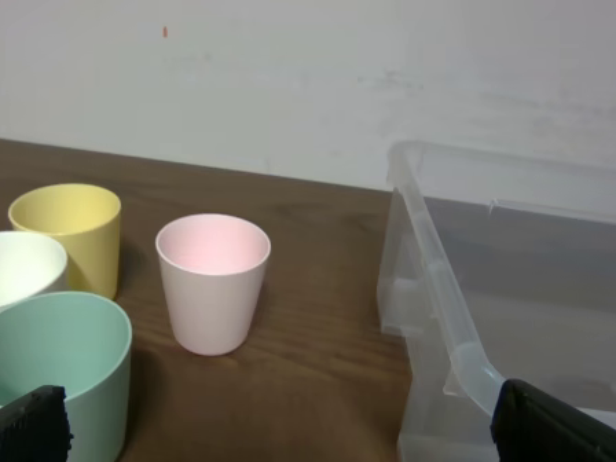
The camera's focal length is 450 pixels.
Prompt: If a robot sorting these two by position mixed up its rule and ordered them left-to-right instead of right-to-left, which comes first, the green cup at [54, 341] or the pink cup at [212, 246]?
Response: the green cup

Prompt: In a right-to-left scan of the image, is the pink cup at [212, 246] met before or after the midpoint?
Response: after

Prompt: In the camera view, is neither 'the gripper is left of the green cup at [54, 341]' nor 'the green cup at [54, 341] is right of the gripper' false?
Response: no

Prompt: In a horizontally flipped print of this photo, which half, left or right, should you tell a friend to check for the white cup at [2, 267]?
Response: right

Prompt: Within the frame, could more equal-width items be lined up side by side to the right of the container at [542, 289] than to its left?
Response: no

